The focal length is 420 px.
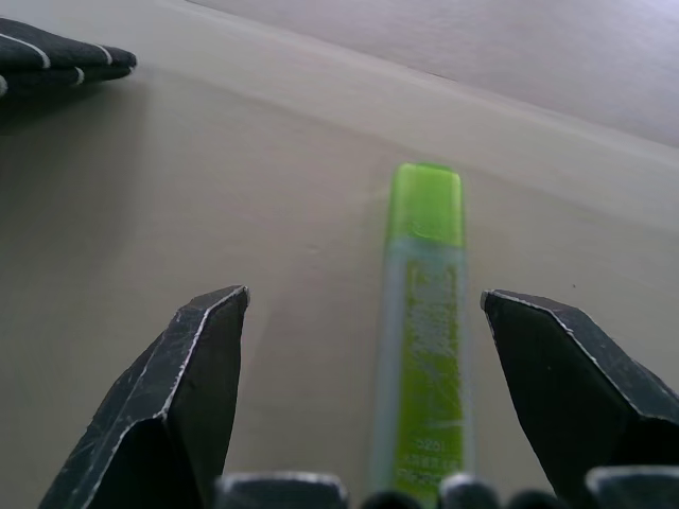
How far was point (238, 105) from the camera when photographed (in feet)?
0.528

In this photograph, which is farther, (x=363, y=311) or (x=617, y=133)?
(x=617, y=133)

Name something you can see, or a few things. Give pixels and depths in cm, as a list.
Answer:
- highlighter (424, 339): 10.9 cm

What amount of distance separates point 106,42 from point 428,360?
17.6cm

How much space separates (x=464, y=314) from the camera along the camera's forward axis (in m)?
0.114

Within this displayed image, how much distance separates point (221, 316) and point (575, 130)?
0.174 metres

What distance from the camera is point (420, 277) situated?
11.8 cm

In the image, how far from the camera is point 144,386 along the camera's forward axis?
0.199 feet

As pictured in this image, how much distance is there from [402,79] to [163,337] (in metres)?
0.155

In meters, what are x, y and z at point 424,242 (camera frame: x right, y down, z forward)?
(0.027, -0.004, 0.123)

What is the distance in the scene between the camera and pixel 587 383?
65mm

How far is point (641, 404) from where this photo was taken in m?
0.058

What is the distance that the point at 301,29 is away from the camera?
190 millimetres

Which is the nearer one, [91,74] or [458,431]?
[458,431]

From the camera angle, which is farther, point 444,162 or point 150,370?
point 444,162

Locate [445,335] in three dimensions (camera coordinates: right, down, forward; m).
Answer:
(0.029, 0.021, 0.110)

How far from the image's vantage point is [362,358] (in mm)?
116

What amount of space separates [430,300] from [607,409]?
0.183 ft
